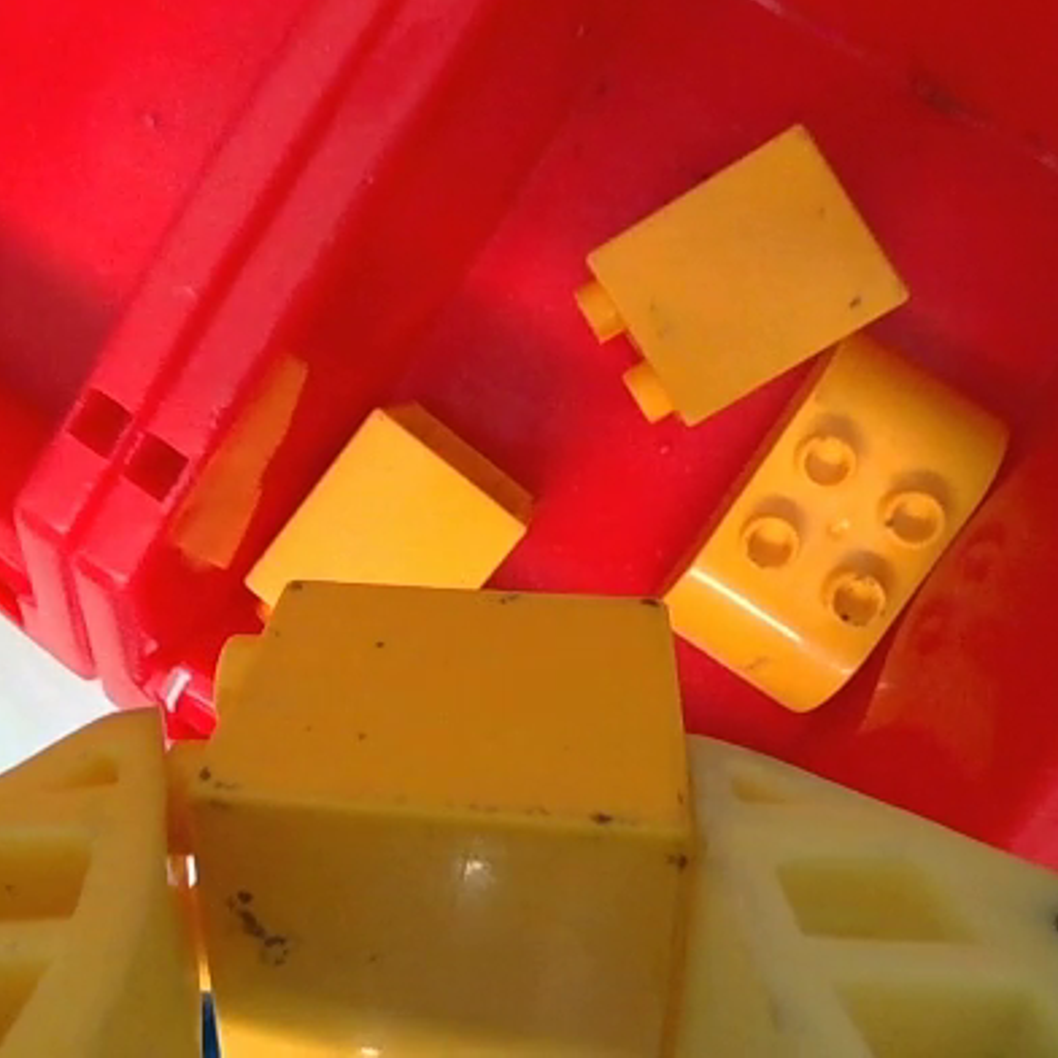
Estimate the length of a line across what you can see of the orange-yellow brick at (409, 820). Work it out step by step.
Actual size: about 3.5 cm
Edge pixels: (187, 820), (689, 820)
Size in the image = 689 - 187 = 502 px
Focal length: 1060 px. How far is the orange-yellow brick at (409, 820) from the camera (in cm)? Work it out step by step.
Distance = focal length * actual size / size in the image = 1060 * 3.5 / 502 = 7.4 cm
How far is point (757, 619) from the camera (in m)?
0.175
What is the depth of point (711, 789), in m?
0.079
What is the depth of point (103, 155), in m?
0.218
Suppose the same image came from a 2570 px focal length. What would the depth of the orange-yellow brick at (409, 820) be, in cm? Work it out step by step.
Distance = focal length * actual size / size in the image = 2570 * 3.5 / 502 = 17.9 cm
